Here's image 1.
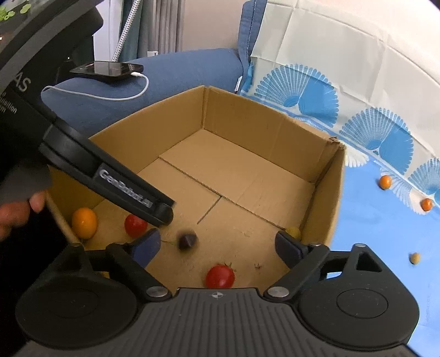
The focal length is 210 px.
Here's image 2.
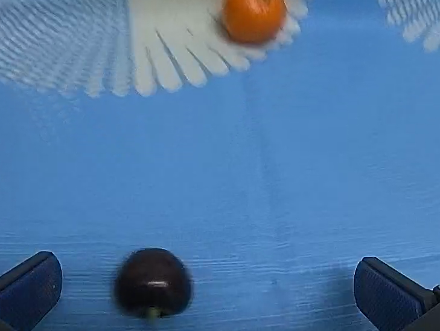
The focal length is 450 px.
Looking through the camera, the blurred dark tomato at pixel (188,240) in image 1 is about 0.248 metres away.
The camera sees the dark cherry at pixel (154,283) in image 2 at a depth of 0.141 metres.
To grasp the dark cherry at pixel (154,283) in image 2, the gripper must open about 0.026 metres.
